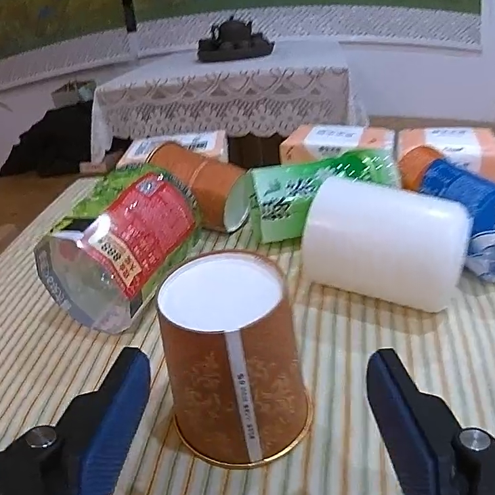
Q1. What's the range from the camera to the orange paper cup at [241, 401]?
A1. approx. 15.9cm

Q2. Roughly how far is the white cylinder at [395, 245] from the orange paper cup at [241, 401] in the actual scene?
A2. approx. 13.0cm

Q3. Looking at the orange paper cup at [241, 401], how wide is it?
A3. approx. 5.5cm

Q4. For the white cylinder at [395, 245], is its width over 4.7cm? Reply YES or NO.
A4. YES

